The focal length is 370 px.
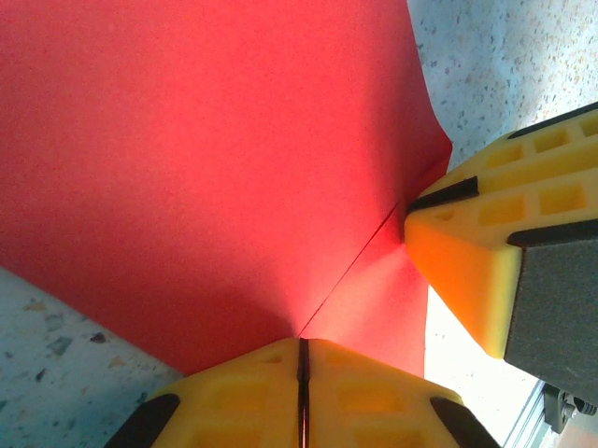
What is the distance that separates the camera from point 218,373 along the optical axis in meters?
0.07

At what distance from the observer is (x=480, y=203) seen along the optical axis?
91 millimetres

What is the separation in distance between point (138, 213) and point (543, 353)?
0.299 ft

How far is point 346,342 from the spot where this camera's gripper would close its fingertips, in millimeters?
18

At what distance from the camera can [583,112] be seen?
9.9 cm

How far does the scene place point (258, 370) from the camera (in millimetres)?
72

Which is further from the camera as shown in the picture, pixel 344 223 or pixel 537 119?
pixel 537 119

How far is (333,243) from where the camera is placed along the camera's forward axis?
95mm

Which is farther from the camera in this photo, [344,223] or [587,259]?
[344,223]

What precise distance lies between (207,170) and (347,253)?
0.151 ft

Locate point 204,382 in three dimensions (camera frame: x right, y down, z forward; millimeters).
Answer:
(-18, 29, 67)

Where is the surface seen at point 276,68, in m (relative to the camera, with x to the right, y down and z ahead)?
(-0.005, -0.032, 0.074)

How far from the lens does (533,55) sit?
0.483ft

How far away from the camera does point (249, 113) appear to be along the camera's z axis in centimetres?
7.2

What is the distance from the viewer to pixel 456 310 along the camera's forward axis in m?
0.10

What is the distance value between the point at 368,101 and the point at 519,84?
0.298 feet

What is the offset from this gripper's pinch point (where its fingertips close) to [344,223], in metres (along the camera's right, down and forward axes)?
(0.011, -0.034, 0.003)

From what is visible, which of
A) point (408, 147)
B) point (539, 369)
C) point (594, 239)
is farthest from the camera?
point (408, 147)

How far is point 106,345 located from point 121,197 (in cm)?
2.7

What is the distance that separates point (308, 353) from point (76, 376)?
44 mm

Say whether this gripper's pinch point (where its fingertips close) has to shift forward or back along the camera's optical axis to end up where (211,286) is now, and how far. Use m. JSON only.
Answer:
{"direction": "back", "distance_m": 0.018}

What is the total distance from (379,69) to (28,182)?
0.261ft

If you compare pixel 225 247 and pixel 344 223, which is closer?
pixel 225 247

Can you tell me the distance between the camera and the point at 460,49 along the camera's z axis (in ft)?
0.37

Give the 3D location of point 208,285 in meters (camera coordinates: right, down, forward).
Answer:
(-0.018, 0.013, 0.074)

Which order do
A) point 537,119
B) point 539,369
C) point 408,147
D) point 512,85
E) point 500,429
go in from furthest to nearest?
1. point 500,429
2. point 537,119
3. point 512,85
4. point 408,147
5. point 539,369

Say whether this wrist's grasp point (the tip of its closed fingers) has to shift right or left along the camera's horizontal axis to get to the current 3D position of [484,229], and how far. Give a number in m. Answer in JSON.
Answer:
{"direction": "right", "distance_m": 0.041}
